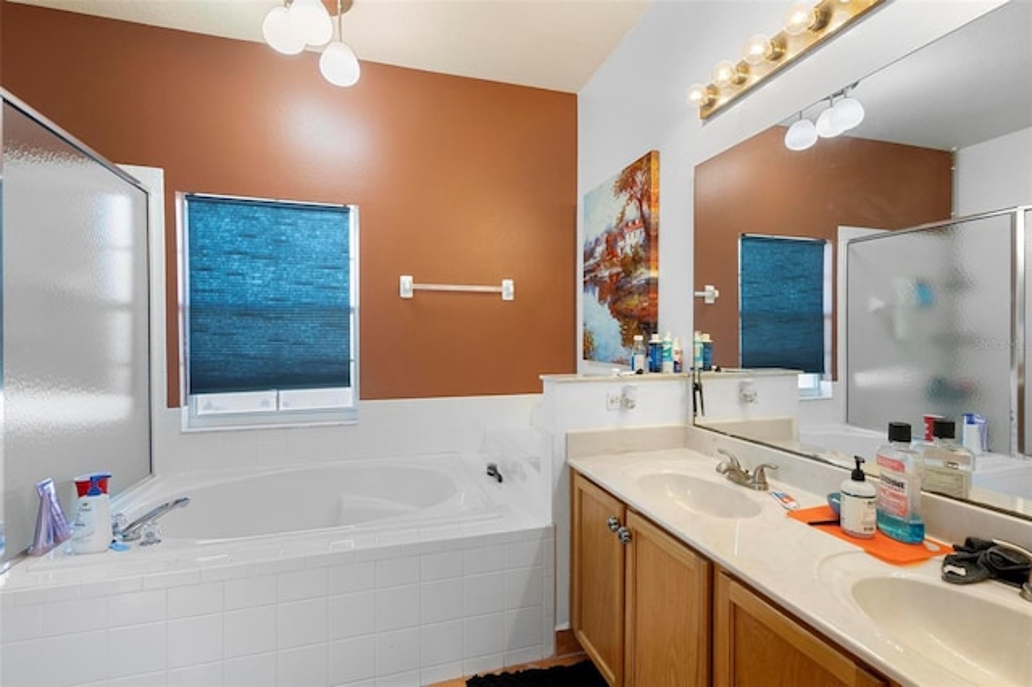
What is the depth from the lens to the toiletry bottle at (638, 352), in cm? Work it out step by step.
Edges: (639, 334), (638, 374)
Actual size across the view ≈ 18.4 cm
Size in the image = √((639 − 638)² + (374 − 334)²) = 40 px
Focal length ≈ 470 px
Depth = focal length × actual size ÷ size in the image = 470 × 18.4 ÷ 40 = 216.2 cm
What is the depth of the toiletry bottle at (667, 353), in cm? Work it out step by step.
Edges: (667, 332), (667, 373)
Actual size across the view ≈ 17.4 cm
Size in the image = 373 − 332 = 41 px
Depth = focal length × actual size ÷ size in the image = 470 × 17.4 ÷ 41 = 199.5 cm
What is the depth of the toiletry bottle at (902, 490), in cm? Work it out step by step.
Edges: (895, 421), (902, 542)
Actual size across the view ≈ 27.7 cm
Size in the image = √((902 − 895)² + (542 − 421)²) = 121 px
Depth = focal length × actual size ÷ size in the image = 470 × 27.7 ÷ 121 = 107.6 cm
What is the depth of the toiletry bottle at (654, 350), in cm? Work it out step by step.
Edges: (654, 332), (655, 373)
Actual size across the view ≈ 17.2 cm
Size in the image = √((655 − 654)² + (373 − 332)²) = 41 px
Depth = focal length × actual size ÷ size in the image = 470 × 17.2 ÷ 41 = 197.2 cm
